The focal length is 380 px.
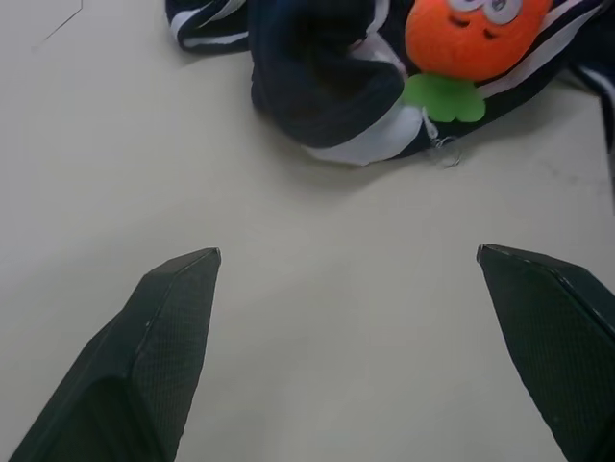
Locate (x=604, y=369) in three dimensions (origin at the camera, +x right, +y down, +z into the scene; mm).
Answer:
(48, 22, 60)

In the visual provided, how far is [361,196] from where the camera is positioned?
0.21m

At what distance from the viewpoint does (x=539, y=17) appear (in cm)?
19.6

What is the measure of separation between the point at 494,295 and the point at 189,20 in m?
0.24

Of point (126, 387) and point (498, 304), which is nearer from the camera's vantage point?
point (126, 387)

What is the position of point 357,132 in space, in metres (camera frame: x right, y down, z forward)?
(0.026, -0.051, 0.193)

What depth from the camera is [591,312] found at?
6.4 cm

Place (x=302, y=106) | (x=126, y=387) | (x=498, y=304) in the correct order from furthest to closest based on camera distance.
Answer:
1. (x=302, y=106)
2. (x=498, y=304)
3. (x=126, y=387)

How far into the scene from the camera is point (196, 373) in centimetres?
8.2

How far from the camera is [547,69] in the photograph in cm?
22.5

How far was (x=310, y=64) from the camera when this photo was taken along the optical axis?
0.21 metres

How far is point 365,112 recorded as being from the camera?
192mm

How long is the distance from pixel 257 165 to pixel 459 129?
0.393 feet

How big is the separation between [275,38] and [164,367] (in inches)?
7.00

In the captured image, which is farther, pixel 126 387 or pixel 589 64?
pixel 589 64

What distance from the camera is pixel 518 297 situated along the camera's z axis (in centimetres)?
8.4

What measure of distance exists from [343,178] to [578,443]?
0.545ft

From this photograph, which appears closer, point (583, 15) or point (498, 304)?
point (498, 304)

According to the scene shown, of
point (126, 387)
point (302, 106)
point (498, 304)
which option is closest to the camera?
point (126, 387)

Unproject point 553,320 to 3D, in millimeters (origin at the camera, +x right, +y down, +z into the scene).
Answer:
(47, 17, 72)

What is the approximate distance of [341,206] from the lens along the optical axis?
0.21 metres

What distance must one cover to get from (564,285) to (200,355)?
76mm

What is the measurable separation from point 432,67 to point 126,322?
0.21 metres
